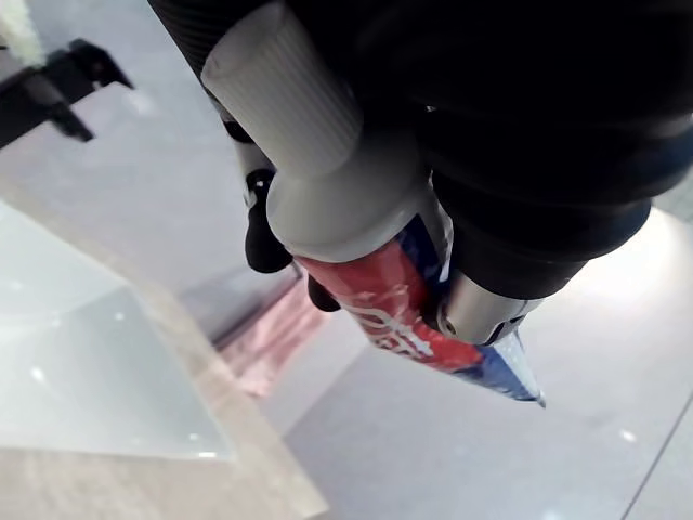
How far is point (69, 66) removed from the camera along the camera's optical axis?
0.31 metres

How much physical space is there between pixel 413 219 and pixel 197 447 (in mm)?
332

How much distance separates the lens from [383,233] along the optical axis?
66mm

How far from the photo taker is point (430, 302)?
9.0 centimetres

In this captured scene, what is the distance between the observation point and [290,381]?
43.30 inches

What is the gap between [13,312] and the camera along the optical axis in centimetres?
32.8

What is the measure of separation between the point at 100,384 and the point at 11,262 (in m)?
0.14

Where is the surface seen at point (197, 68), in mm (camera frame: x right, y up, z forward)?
(-34, 43, 70)

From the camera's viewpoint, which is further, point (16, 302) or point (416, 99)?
point (16, 302)

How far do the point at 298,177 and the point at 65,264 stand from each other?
42.0 cm

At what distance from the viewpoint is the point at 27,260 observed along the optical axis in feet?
1.06

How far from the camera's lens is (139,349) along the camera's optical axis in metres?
0.37

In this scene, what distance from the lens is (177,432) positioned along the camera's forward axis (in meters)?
0.31

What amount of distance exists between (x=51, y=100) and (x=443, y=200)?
403 millimetres

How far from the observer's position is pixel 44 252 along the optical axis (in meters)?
0.33

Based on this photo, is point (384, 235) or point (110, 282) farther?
point (110, 282)

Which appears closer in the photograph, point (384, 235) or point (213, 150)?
point (384, 235)

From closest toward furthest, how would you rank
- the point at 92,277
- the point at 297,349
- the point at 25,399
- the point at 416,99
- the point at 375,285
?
the point at 416,99 < the point at 375,285 < the point at 25,399 < the point at 92,277 < the point at 297,349

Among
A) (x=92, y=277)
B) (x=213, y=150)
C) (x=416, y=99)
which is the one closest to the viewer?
(x=416, y=99)

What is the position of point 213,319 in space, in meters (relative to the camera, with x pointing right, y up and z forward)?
(-0.312, -0.104, 0.716)

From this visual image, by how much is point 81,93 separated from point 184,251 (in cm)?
29.4

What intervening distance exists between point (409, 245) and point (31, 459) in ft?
1.14

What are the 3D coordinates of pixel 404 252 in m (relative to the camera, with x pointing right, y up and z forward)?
(0.011, 0.004, 0.073)
